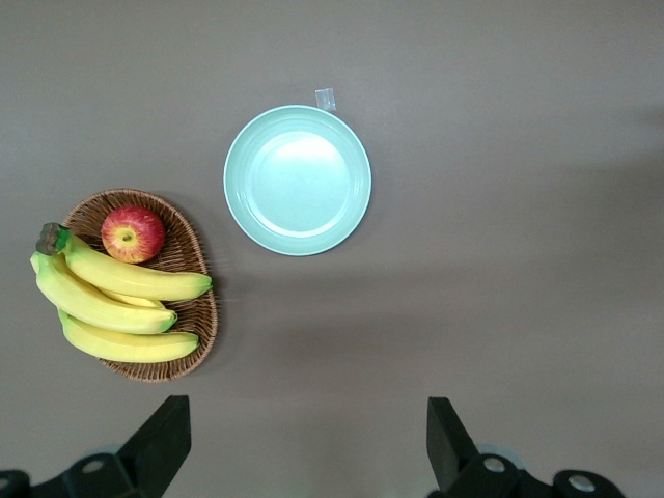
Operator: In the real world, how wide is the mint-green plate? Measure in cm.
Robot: about 20 centimetres
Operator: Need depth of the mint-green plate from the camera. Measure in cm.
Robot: about 55 centimetres
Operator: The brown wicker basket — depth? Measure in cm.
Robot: about 57 centimetres
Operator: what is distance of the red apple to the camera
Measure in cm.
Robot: about 51 centimetres
